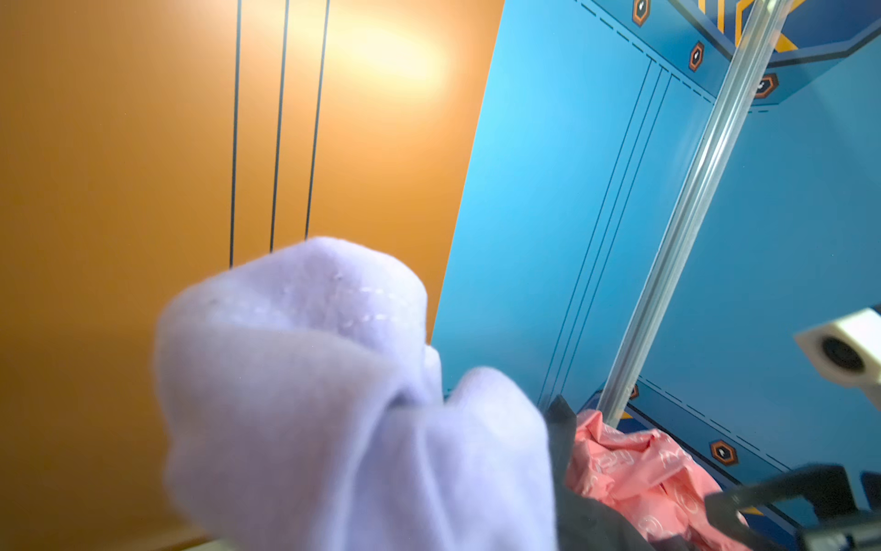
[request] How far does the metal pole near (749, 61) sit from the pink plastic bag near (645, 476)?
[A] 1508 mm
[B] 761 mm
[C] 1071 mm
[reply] [B] 761 mm
